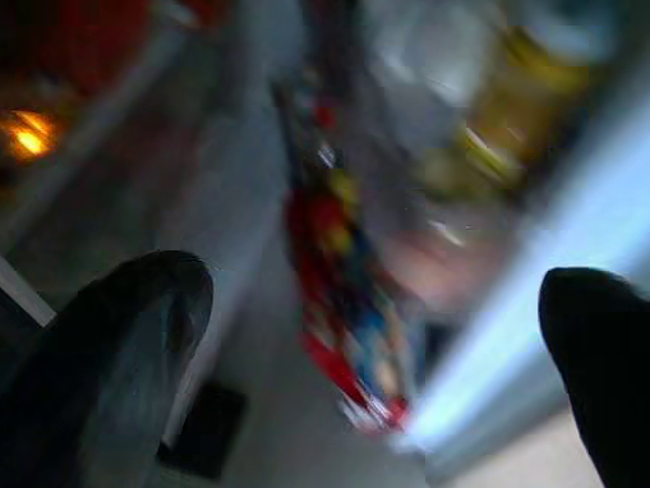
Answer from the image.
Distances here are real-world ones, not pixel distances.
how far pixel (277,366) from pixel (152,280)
32 inches

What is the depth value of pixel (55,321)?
3 inches

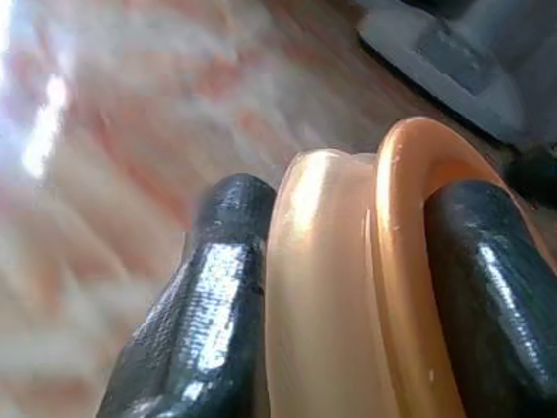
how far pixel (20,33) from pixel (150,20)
5 inches

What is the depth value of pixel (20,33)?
13 inches

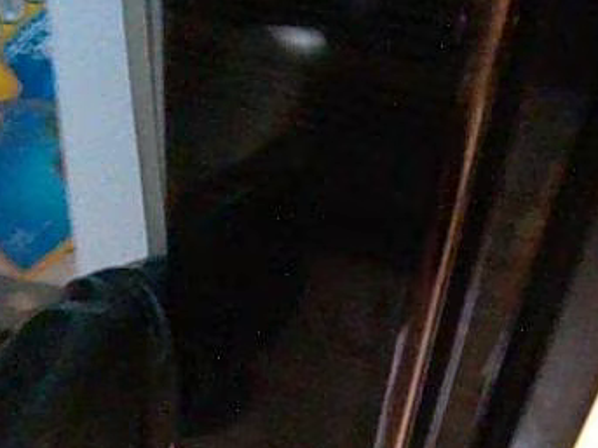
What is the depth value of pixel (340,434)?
4 inches

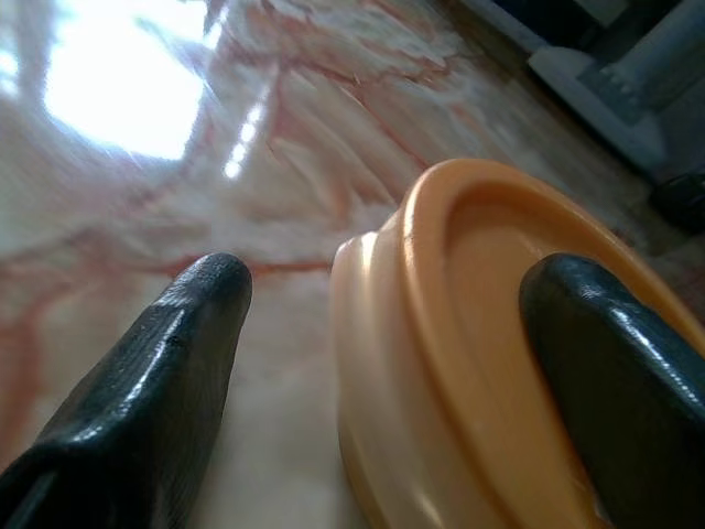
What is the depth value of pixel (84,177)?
5 inches

